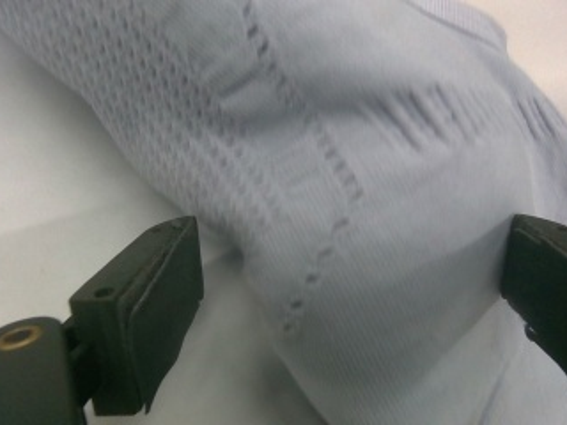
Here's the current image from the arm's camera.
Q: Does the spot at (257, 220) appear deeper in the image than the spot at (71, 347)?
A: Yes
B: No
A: A
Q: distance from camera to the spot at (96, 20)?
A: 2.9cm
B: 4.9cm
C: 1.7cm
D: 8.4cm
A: D
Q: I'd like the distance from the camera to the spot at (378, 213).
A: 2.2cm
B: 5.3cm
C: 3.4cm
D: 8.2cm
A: D
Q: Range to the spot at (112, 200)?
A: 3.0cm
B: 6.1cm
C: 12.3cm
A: C
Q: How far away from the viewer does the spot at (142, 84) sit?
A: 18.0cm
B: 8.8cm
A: B
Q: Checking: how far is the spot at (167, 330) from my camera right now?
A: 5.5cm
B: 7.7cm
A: B
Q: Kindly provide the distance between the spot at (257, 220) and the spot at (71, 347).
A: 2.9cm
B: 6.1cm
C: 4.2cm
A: C
